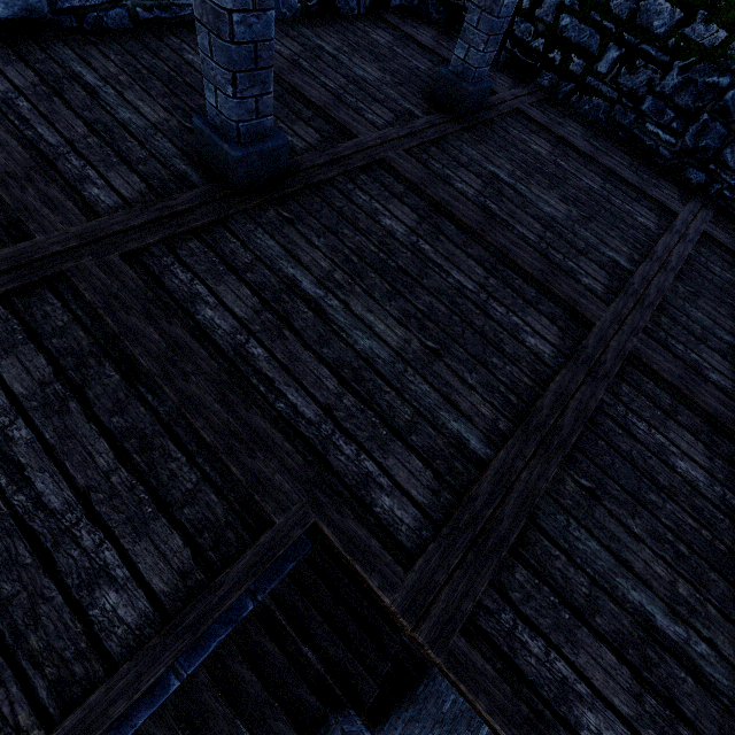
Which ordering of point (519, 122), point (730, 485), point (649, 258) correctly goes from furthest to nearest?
point (519, 122) > point (649, 258) > point (730, 485)

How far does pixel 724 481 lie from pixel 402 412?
97.4 inches

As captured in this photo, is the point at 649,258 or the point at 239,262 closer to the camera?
the point at 239,262

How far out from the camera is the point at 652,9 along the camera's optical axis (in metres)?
4.83

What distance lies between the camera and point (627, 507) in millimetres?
2393

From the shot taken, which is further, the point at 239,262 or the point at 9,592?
the point at 239,262

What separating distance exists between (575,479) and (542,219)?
9.36ft

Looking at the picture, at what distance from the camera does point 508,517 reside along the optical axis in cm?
213

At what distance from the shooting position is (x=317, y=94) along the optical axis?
13.6ft

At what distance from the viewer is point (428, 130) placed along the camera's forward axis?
435 centimetres

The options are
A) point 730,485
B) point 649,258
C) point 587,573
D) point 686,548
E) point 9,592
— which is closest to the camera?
point 9,592

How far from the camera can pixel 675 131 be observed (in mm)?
5195

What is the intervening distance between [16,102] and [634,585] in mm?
5635

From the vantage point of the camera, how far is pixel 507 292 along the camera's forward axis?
3.22 meters

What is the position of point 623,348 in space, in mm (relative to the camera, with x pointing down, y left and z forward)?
(-162, -2184, 3141)

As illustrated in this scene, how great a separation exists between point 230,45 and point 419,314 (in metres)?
2.10

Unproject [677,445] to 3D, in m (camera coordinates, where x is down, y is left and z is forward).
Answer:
(0.59, -2.34, 2.78)

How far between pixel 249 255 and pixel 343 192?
4.05ft

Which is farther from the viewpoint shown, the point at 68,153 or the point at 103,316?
the point at 68,153

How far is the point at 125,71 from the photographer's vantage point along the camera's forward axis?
357 centimetres

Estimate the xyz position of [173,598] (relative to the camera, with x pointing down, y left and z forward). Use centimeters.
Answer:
(102, 85, 162)

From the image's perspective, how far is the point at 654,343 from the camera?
327cm

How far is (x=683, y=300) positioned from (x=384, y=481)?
12.6 feet
